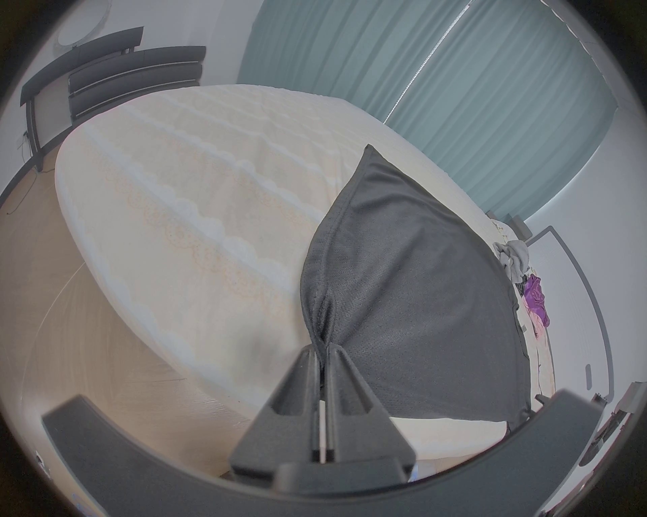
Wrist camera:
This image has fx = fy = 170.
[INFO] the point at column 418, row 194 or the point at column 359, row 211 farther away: the point at column 418, row 194
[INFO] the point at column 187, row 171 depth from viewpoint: 12.8 cm
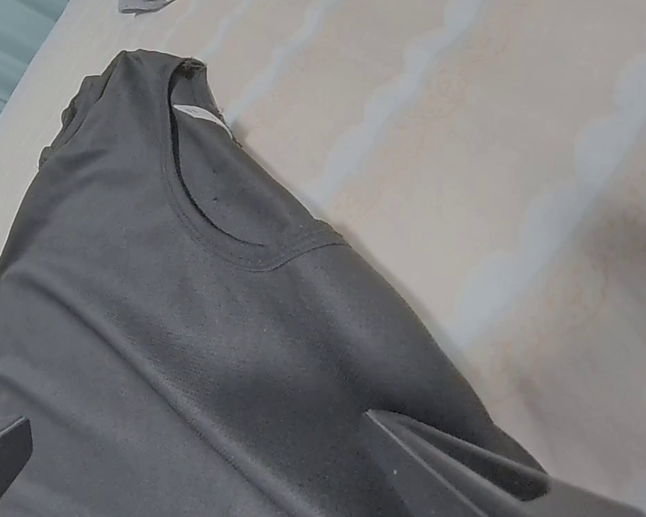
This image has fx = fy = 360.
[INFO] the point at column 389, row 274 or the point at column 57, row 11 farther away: the point at column 57, row 11
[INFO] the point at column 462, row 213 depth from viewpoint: 12.4 cm
